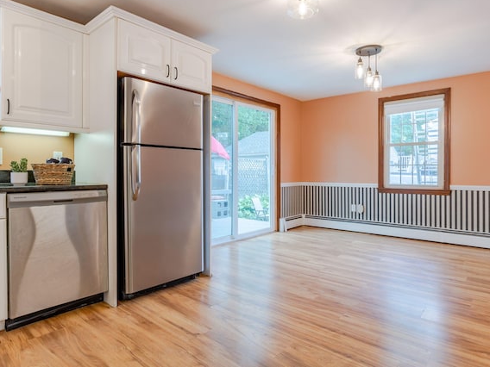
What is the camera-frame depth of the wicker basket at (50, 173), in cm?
219.9
